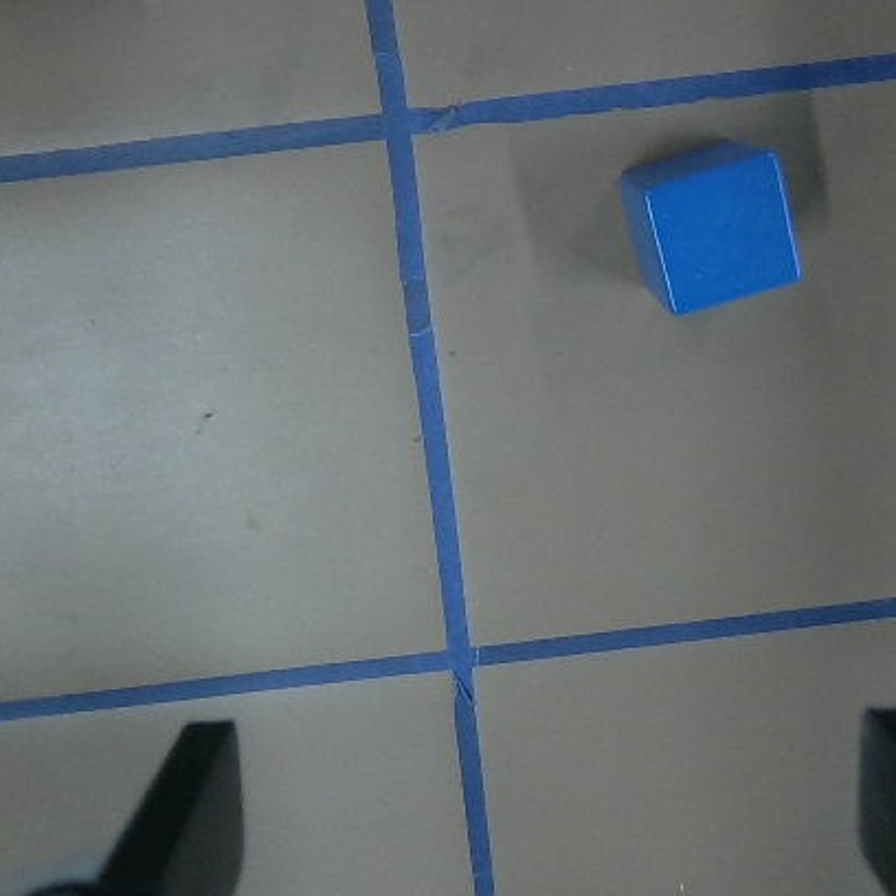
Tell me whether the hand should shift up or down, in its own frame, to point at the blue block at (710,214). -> up
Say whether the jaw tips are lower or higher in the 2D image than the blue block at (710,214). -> Lower.
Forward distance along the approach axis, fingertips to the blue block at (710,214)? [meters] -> 0.215
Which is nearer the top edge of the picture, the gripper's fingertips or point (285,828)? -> The gripper's fingertips.
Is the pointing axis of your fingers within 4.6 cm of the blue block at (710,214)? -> No.
